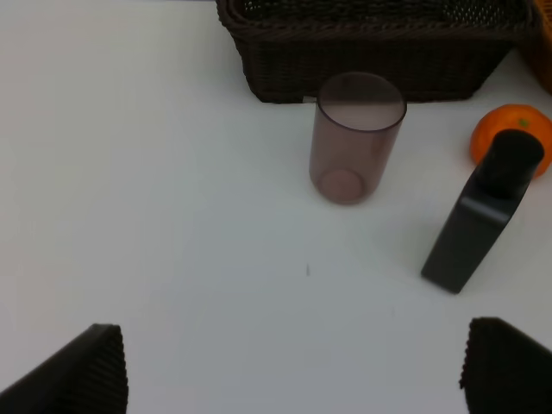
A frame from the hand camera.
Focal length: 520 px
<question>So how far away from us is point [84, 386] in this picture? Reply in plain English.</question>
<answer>The camera sees point [84, 386] at a depth of 9.5 cm.</answer>
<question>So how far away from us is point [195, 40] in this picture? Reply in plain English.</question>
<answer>The camera sees point [195, 40] at a depth of 58.3 cm.</answer>
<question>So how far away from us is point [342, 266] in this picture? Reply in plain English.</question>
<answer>The camera sees point [342, 266] at a depth of 42.3 cm.</answer>
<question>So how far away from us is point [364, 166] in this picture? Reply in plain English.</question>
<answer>The camera sees point [364, 166] at a depth of 41.6 cm.</answer>
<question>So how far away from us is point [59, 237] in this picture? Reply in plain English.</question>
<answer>The camera sees point [59, 237] at a depth of 42.1 cm.</answer>
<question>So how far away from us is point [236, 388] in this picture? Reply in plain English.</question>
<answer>The camera sees point [236, 388] at a depth of 36.0 cm.</answer>
